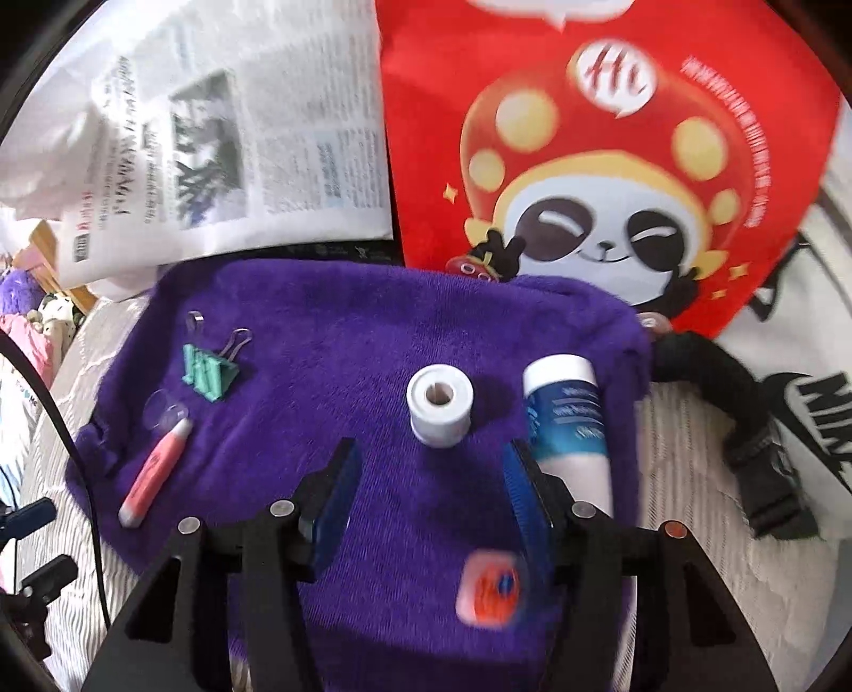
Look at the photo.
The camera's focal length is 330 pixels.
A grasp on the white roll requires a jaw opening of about 3 cm.
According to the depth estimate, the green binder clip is 17 cm from the camera.
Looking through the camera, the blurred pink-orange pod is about 10 cm away.
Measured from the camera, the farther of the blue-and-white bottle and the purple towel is the purple towel.
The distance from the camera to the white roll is 14 cm.
